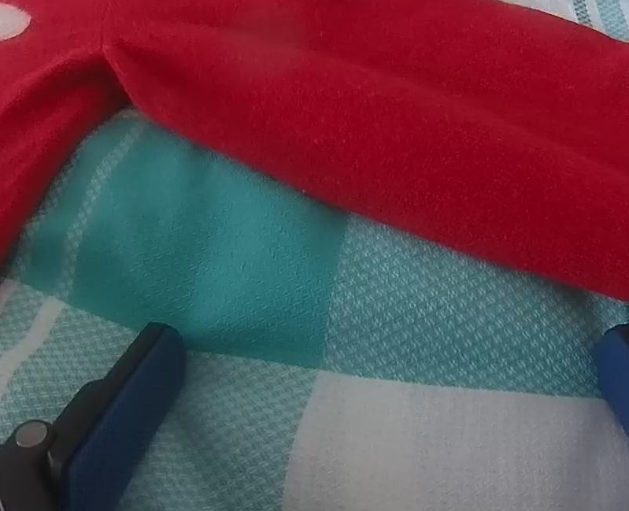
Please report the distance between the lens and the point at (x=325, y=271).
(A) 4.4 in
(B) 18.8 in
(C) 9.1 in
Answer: A
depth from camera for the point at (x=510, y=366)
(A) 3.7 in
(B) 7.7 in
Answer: A
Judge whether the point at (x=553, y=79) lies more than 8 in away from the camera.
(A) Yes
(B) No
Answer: B
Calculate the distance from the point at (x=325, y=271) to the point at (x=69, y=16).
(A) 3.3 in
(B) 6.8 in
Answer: B
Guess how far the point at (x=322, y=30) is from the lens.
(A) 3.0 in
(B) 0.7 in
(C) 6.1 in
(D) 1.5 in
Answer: C
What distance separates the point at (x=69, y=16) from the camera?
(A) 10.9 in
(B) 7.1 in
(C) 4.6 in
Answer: B
